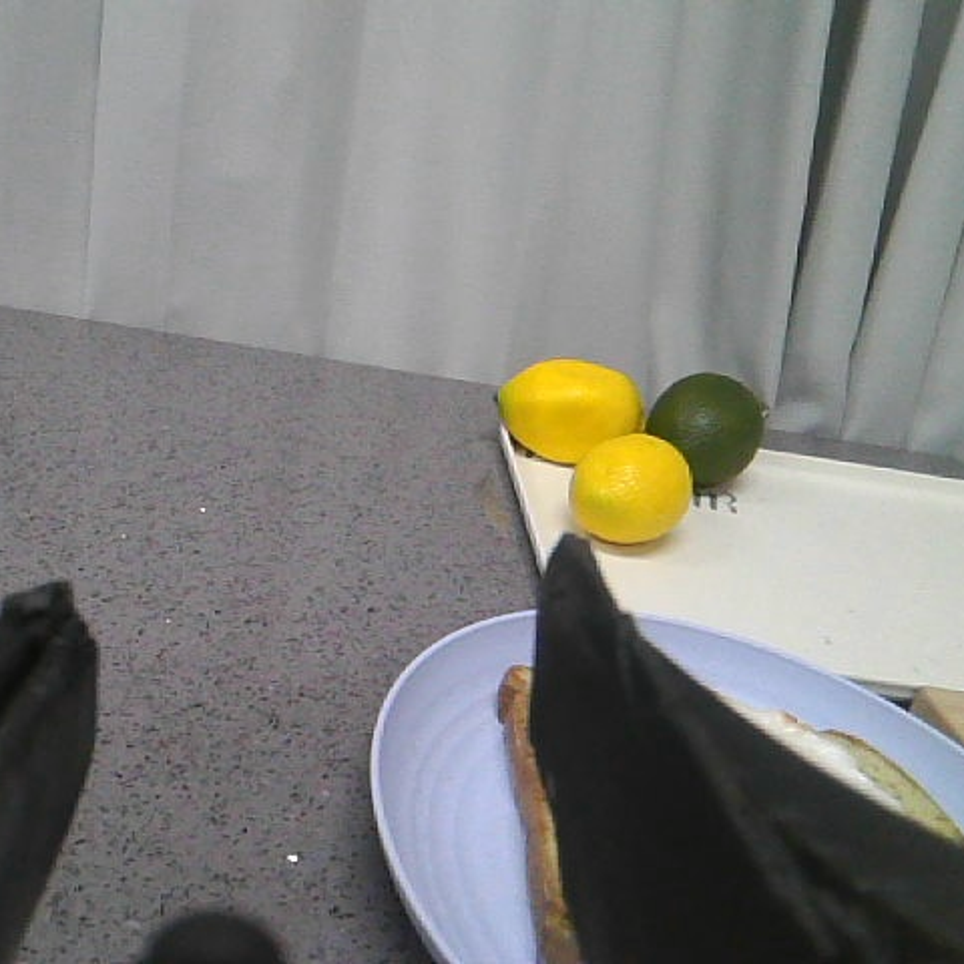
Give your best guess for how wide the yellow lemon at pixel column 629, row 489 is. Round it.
Width-wise, the yellow lemon at pixel column 629, row 489 comes in at 0.06 metres.
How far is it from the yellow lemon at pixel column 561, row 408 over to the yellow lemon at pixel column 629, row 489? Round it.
In the real scene, the yellow lemon at pixel column 561, row 408 and the yellow lemon at pixel column 629, row 489 are separated by 0.10 metres, point to point.
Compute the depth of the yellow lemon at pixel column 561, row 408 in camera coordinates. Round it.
Measured from the camera, the yellow lemon at pixel column 561, row 408 is 0.59 metres away.
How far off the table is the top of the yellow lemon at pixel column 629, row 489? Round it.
Measured up from the table, the highest point of the yellow lemon at pixel column 629, row 489 is at 0.05 metres.
